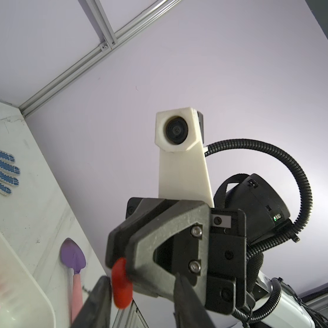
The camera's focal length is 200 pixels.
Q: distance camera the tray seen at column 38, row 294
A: 340 millimeters
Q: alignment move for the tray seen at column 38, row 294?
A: Left by 184 millimeters, down by 237 millimeters
